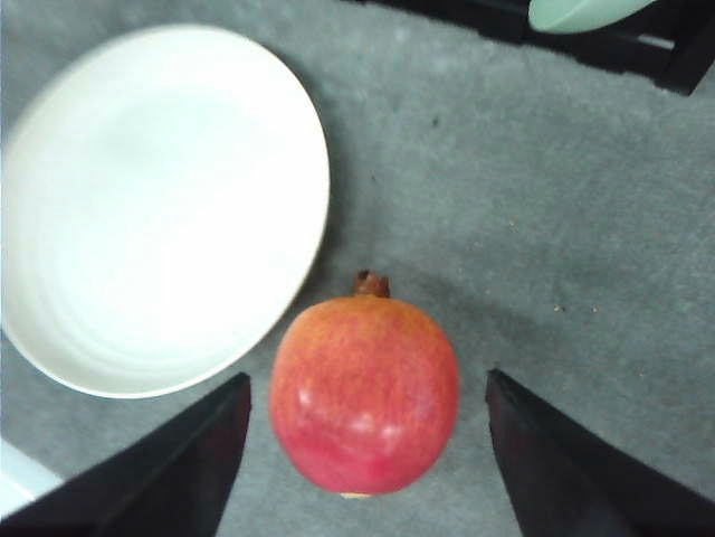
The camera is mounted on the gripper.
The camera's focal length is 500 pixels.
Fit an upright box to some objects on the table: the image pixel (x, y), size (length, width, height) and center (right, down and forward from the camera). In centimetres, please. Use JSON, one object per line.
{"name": "red pomegranate", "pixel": [363, 395], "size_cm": [7.1, 7.1, 7.5], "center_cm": [0.7, 4.9, 20.9]}

